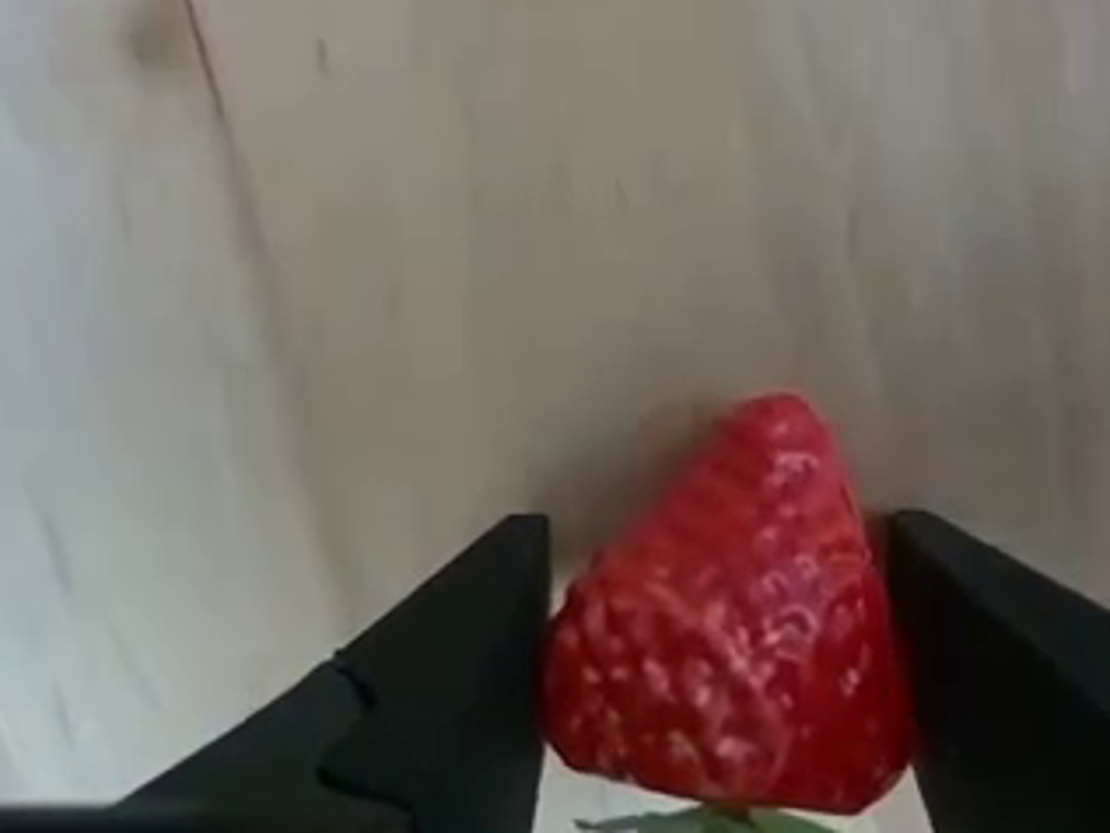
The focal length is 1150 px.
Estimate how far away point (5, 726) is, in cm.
12.0
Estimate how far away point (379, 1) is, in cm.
9.8
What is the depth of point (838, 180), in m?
0.10
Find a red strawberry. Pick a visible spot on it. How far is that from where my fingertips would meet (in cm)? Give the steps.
Where the fingertips would meet: at (740, 578), depth ≈ 10.9 cm
Red strawberry: at (726, 698), depth ≈ 8.9 cm
Forward = object depth - fingertip depth = 8.9 - 10.9 = -2.0 cm
Right of the fingertips ≈ -0.3 cm
Down from the fingertips ≈ 0.6 cm
Straight-line distance = sqrt(forward^2 + right^2 + down^2) = sqrt((-2.0)^2 + (-0.3)^2 + 0.6^2) = 2.1 cm
